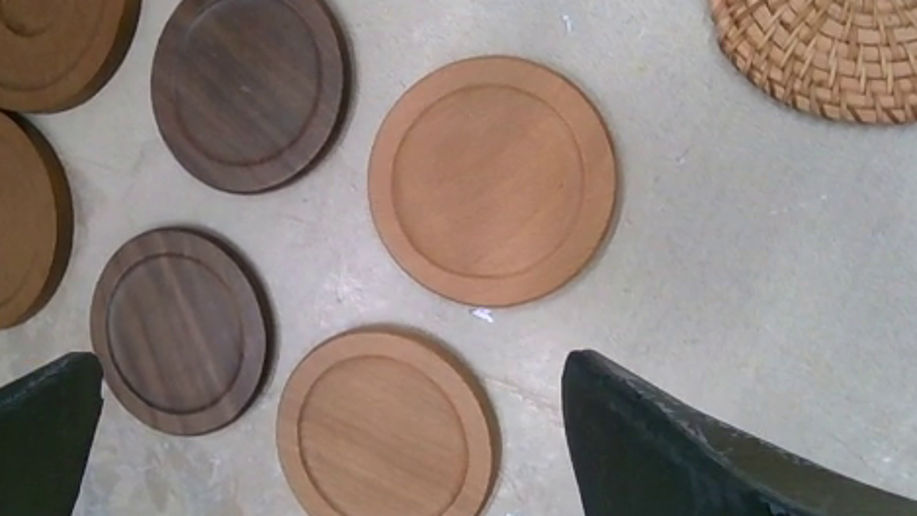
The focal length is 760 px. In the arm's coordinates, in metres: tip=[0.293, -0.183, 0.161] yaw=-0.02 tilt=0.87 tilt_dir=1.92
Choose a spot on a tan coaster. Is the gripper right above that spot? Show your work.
Tan coaster: pixel (386, 444)
Going straight down, the gripper lands at: (494, 298)
Gap right in the image ≈ -0.043 m
Gap up in the image ≈ -0.059 m
Image right, in the arm's axes = (cos(yaw), sin(yaw)) = (cos(-0.02), sin(-0.02)) = (1.000, -0.020)
Image up, in the arm's axes = (-sin(yaw), cos(yaw)) = (0.020, 1.000)
Move = gap right × image right + gap up × image up = -0.043 × (1.000, -0.020) + (-0.059) × (0.020, 1.000) = (-0.044, -0.058) m
Goal = tip + move = (0.293, -0.183) + (-0.044, -0.058) = (0.249, -0.241) m
Distance to move = √((-0.044)² + (-0.058)²) = 0.073 m
Lined up (within 0.02 m)? 0.073 ≥ 0.02, so no
